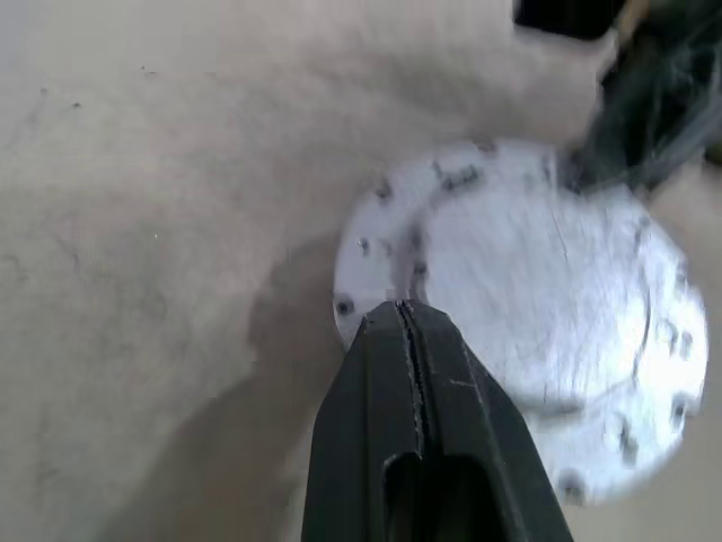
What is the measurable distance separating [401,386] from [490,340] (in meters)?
0.044

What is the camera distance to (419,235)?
11.4cm

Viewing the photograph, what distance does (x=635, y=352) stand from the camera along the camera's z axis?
105mm

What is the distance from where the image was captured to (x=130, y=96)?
0.539 feet

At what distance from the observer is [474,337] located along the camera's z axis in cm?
10.3

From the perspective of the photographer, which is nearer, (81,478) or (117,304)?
(81,478)

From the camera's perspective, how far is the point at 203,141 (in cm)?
16.1

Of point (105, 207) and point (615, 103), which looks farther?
point (105, 207)

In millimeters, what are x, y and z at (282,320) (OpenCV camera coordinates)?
(-24, 14, 133)

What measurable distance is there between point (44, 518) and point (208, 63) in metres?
0.164

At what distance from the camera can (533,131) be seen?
7.99 inches

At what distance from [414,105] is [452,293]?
11.8 centimetres

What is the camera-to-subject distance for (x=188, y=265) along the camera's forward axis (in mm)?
135

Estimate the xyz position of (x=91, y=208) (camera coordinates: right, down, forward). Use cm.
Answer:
(-8.5, -2.0, 13.8)

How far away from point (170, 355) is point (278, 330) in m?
0.030

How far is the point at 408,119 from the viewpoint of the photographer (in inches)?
7.48

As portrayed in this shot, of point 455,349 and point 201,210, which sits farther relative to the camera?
point 201,210

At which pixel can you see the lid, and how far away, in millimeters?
(542, 305), 108 millimeters
